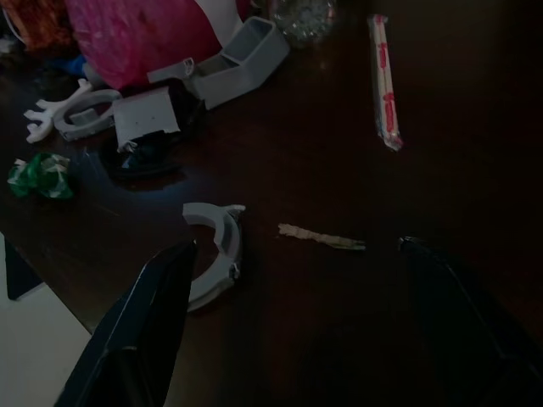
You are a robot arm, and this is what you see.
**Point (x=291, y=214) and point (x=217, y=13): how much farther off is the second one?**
My estimate is 138 mm.

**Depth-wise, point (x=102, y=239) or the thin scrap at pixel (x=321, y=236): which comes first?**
The thin scrap at pixel (x=321, y=236) is in front.

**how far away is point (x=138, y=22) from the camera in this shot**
318 mm, roughly.

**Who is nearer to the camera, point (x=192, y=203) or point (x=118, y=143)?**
The nearer one is point (x=192, y=203).

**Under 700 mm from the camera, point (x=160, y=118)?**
Yes

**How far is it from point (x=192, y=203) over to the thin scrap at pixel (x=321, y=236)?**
That's roughly 83 mm.

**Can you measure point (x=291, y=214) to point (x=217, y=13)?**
roughly 249 mm

